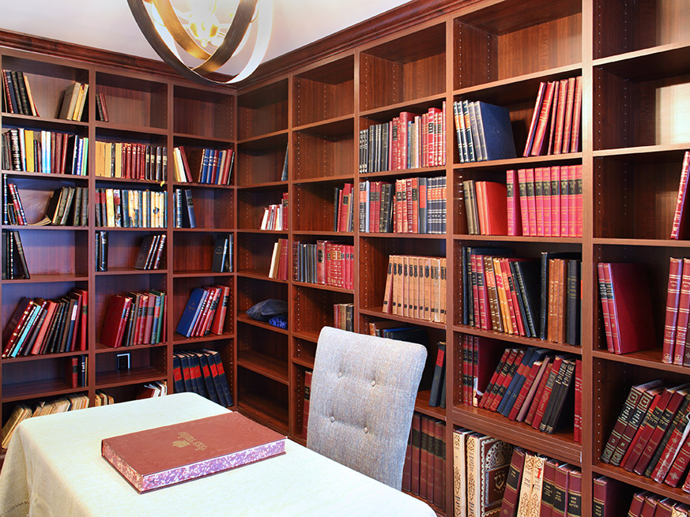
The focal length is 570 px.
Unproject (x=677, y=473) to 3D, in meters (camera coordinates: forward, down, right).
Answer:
(1.78, 0.68, 1.06)

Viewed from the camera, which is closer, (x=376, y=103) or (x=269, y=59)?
(x=376, y=103)

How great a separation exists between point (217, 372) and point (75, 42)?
223 centimetres

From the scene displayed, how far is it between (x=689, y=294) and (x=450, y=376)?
1.03 meters

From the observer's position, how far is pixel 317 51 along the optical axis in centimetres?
316

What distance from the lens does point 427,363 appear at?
9.59ft

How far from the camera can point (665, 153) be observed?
1855 millimetres

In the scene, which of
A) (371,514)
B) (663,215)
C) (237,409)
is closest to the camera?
(371,514)

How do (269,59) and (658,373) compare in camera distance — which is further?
(269,59)

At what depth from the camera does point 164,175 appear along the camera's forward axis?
369 cm

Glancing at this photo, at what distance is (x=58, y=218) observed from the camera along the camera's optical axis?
3.35m

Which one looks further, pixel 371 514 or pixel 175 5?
pixel 175 5

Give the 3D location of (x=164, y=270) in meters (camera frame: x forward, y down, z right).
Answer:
(3.67, 0.08, -1.16)

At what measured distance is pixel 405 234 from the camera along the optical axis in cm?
269

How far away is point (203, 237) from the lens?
4.12 metres

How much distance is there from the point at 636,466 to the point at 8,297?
133 inches

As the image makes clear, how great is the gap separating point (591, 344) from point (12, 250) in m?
3.03

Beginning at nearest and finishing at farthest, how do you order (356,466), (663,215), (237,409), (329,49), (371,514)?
(371,514) → (356,466) → (663,215) → (329,49) → (237,409)

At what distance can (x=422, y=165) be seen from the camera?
2606 mm

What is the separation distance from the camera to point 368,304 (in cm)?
295

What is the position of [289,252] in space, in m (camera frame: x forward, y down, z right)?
(3.43, -0.04, -0.33)

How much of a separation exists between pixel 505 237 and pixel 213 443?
1.38 metres

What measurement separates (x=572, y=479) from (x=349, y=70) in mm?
2358
